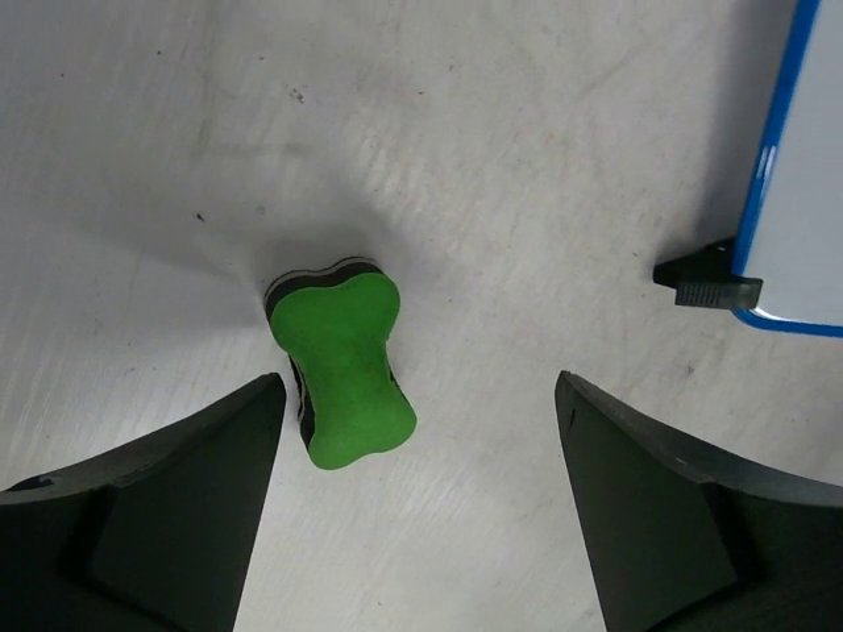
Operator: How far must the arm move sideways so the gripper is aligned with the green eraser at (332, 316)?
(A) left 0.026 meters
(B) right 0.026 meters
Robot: A
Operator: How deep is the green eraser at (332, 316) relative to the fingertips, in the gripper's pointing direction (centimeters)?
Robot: 1.7 centimeters
